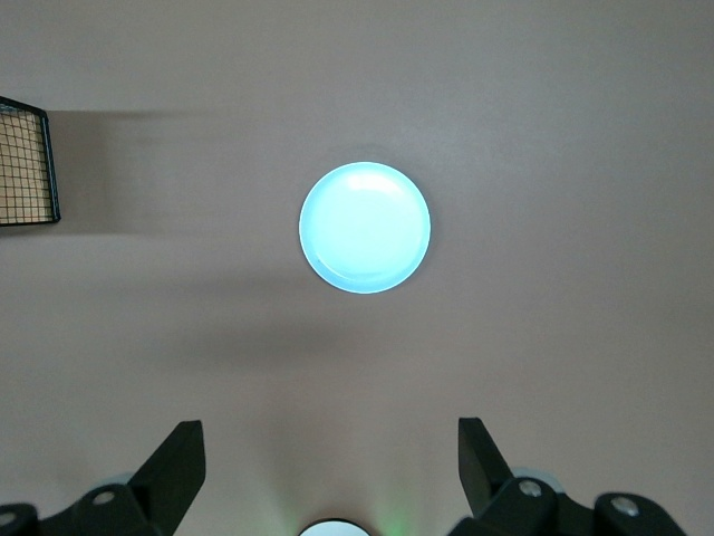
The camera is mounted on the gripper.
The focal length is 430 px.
The z-distance from the camera to the spot at (556, 210) is sixty-two centimetres.
The z-distance from the camera to the spot at (551, 169) is sixty-one centimetres.
The z-distance from the camera to the spot at (563, 225) is sixty-two centimetres.
The z-distance from the camera to the spot at (123, 374) is sixty-seven centimetres.
The z-distance from the camera to the spot at (83, 152) is sixty-one centimetres.
